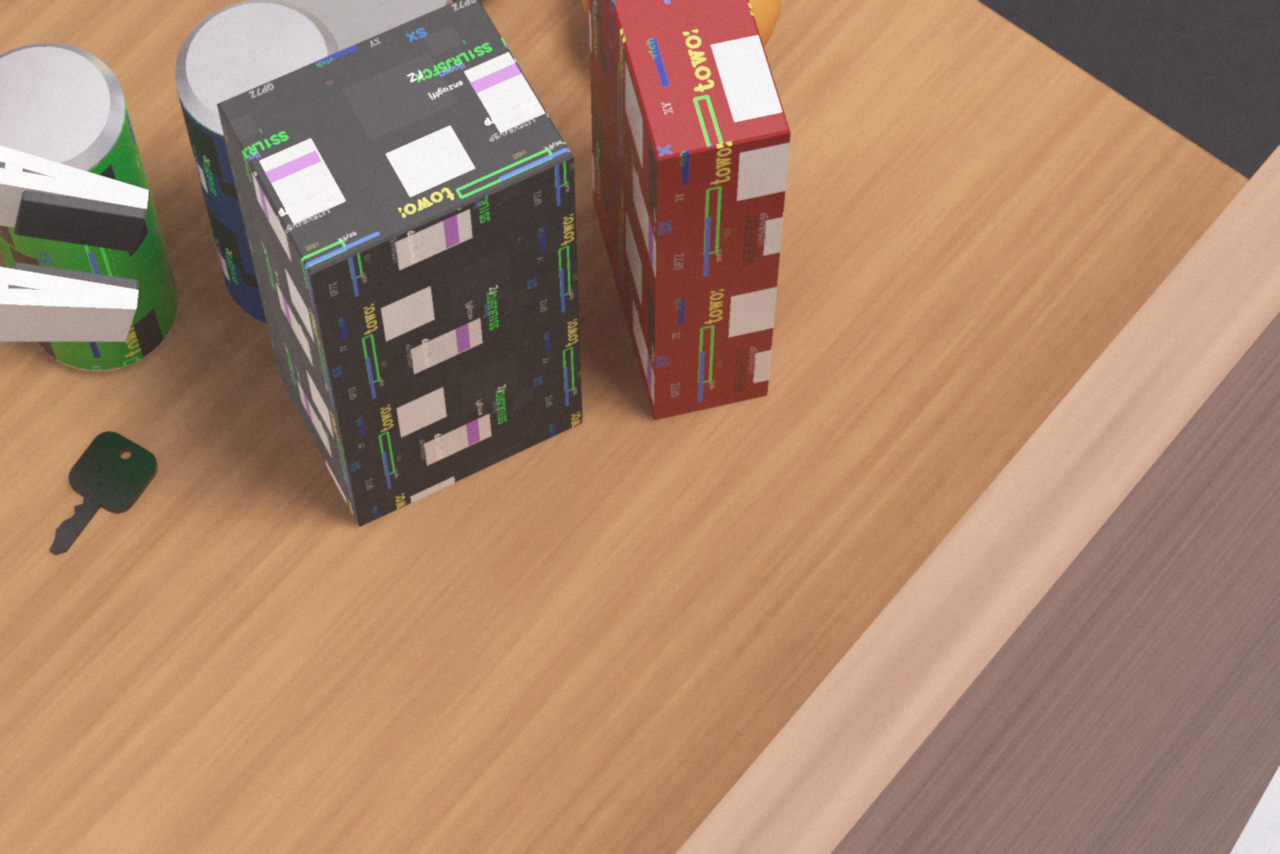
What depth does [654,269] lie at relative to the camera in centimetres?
95.4

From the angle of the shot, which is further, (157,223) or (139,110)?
(139,110)

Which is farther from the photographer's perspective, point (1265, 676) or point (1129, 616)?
point (1265, 676)

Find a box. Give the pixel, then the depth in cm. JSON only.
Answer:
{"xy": [413, 254], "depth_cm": 89.0}

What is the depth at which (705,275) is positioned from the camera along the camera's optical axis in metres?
0.962

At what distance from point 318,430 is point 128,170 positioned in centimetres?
11.2

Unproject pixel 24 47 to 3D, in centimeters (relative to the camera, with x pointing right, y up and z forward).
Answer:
(-19.6, 12.1, 95.8)

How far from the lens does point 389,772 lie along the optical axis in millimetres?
990

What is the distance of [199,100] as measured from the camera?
37.30 inches

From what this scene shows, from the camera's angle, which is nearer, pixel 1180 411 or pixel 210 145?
pixel 1180 411

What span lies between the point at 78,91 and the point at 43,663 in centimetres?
19.5

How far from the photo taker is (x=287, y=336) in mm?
982

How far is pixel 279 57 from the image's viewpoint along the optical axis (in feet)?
3.132

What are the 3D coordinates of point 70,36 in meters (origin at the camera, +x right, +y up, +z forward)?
(-0.211, 0.145, 1.118)

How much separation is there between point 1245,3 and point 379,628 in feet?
2.458

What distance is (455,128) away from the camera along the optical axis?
89.2 cm

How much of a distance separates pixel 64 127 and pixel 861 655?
1.621 feet

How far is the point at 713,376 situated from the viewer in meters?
1.028
